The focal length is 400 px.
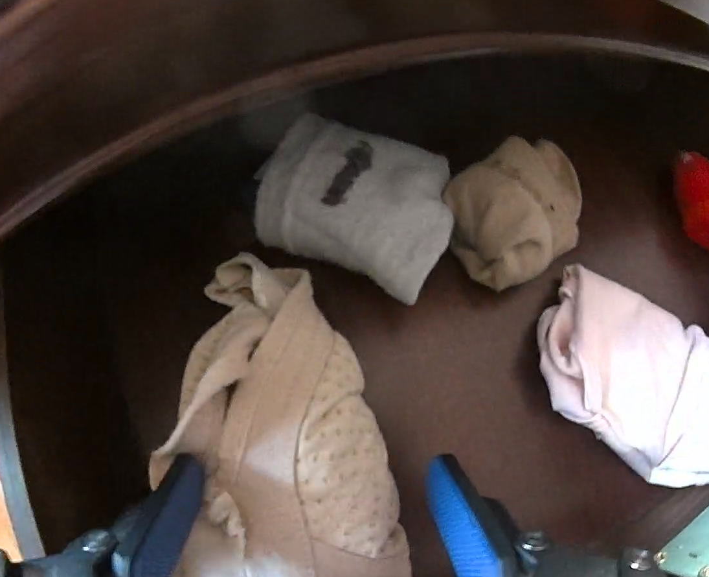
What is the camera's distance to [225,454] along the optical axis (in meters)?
0.093

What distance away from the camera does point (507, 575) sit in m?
0.060

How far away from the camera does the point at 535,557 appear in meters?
0.062

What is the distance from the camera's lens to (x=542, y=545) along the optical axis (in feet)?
0.214

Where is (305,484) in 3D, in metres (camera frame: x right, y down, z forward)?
(-0.011, 0.048, 0.088)

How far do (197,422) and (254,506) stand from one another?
1.08 inches

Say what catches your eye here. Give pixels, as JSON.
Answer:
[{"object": "open drawer", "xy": [461, 370]}]

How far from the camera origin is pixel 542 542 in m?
0.066

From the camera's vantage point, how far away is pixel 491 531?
0.242ft

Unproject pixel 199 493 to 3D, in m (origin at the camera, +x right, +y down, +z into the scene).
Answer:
(-0.042, 0.055, 0.092)

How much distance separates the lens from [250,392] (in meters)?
0.098

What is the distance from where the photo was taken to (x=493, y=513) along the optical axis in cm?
8.1
